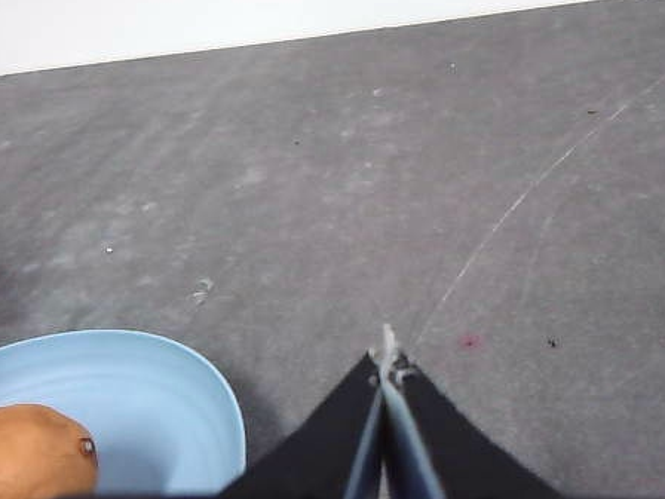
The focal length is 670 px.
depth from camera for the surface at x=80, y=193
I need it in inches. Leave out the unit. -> 20.4
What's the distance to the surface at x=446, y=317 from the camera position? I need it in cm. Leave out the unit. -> 32.5
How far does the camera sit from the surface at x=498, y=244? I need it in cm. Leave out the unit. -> 36.5
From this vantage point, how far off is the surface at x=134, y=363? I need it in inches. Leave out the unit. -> 12.6
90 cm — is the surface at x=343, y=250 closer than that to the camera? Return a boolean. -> True
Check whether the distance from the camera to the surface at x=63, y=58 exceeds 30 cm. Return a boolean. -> True
